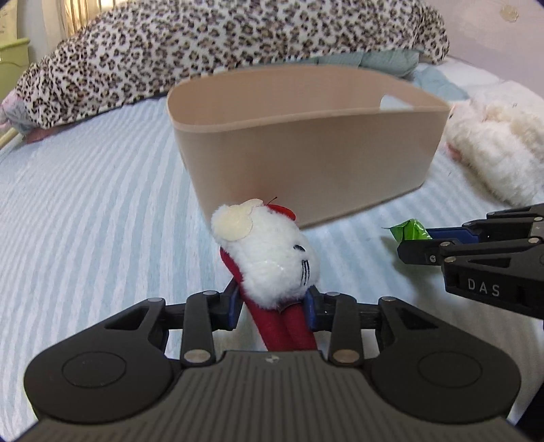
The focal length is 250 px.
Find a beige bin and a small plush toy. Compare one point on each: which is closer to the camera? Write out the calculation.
Beige bin: at (310, 137), depth ≈ 16.4 cm
Small plush toy: at (269, 257), depth ≈ 12.4 cm
Compare the depths: 12.4 < 16.4
Closer to the camera: small plush toy
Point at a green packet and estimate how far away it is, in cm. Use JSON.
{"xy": [410, 229], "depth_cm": 17.9}
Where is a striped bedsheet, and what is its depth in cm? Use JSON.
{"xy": [102, 229], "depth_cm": 24.1}
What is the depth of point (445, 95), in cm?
55.8
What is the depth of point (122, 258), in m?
0.216
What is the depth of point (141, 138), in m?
0.402
